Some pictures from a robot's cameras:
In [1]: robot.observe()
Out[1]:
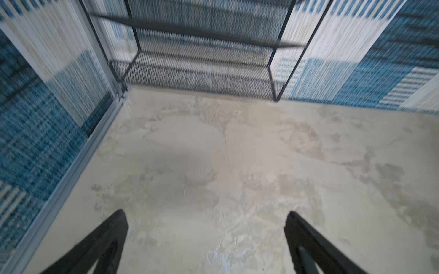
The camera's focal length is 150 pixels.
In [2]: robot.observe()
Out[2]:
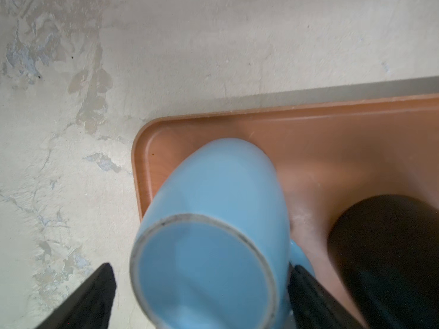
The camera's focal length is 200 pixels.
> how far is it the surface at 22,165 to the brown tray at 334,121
30.8 cm
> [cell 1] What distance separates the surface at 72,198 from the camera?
24.7 cm
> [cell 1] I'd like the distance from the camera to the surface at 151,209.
24.6 cm
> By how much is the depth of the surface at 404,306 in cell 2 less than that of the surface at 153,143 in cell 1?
21.9 cm
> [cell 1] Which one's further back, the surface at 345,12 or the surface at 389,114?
the surface at 389,114
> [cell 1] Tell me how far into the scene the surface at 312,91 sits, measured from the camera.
44.7 cm
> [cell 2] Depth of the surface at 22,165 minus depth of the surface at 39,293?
-3.9 cm
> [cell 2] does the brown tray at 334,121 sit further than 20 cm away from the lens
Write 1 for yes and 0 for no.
0
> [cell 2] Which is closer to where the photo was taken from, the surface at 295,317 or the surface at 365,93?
the surface at 295,317
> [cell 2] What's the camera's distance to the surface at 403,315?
10.0 cm
